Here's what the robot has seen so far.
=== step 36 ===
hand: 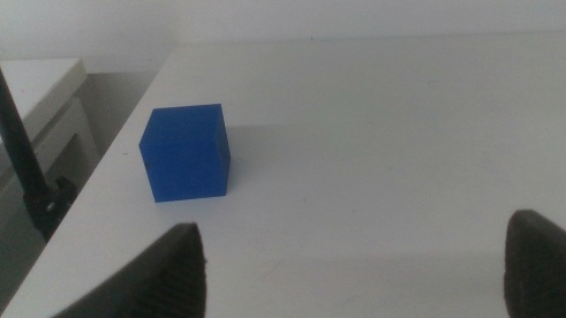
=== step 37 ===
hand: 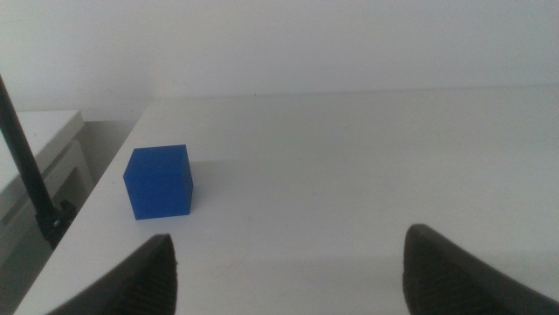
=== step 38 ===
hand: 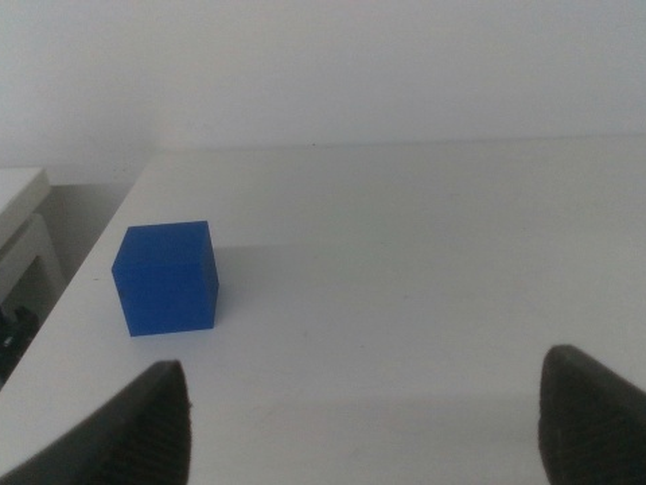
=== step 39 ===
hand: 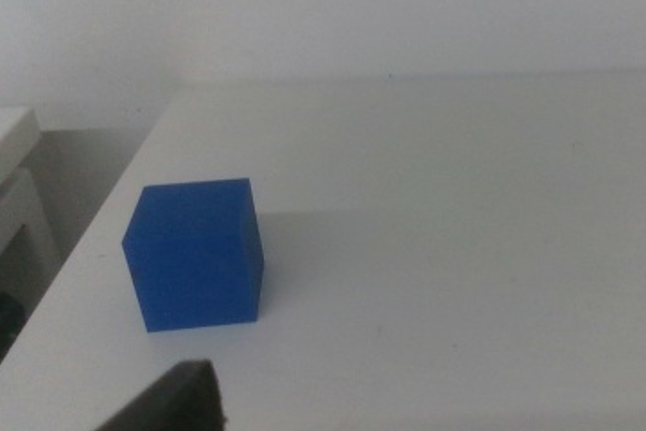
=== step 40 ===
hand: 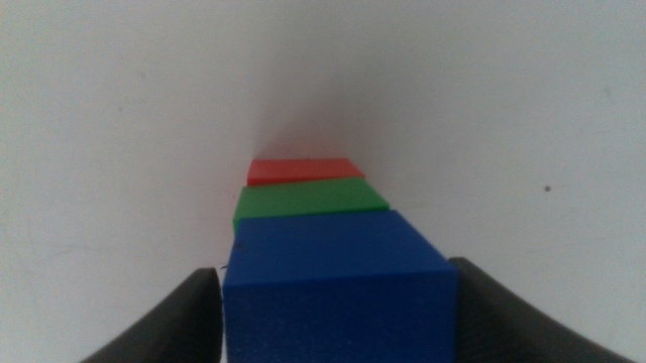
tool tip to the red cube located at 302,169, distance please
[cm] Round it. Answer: 11 centimeters
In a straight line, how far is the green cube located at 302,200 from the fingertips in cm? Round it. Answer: 7 centimeters
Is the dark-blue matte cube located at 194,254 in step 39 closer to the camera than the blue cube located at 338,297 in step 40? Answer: no
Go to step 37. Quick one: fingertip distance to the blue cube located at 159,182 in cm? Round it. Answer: 27 centimeters
